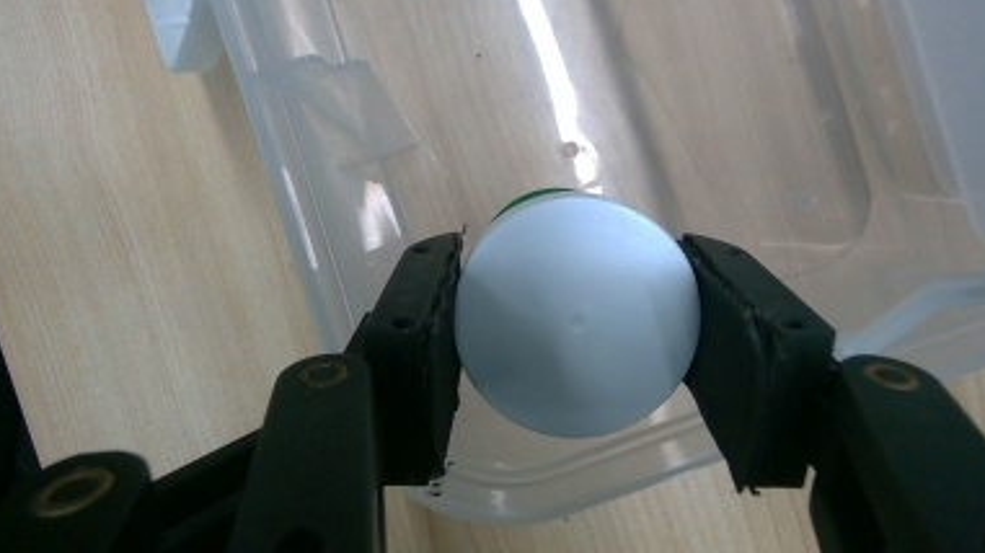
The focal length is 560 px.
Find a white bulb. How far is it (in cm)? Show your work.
Position in the image: (577, 316)
Edge pixels: (456, 315), (699, 315)
Apparent size = 699 - 456 = 243 px
Real size ~ 3.8 cm
Depth = focal length * real size / apparent size = 560 * 3.8 / 243 = 8.8 cm
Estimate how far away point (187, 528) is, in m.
0.060
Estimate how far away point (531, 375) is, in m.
0.086
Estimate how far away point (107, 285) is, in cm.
20.4
